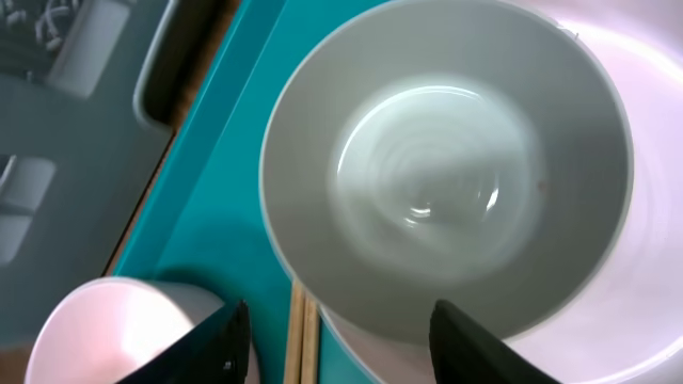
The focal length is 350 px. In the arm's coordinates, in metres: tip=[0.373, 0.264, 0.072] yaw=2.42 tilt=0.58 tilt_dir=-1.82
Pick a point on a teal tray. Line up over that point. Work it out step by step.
Teal tray: at (197, 243)
Going straight down, the gripper lands at: (373, 284)
Error right in the image ≈ -0.111 m
Error up in the image ≈ 0.011 m
Image right, in the arm's axes = (cos(yaw), sin(yaw)) = (cos(2.42), sin(2.42)) = (-0.751, 0.661)
Image up, in the arm's axes = (-sin(yaw), cos(yaw)) = (-0.661, -0.751)
Move = error right × image right + error up × image up = -0.111 × (-0.751, 0.661) + 0.011 × (-0.661, -0.751) = (0.076, -0.082) m
New position = tip + move = (0.373, 0.264) + (0.076, -0.082) = (0.449, 0.182) m
Distance to move = √(0.076² + (-0.082)²) = 0.112 m
Lined up before moving (within 0.02 m)? 0.112 ≥ 0.02, so no
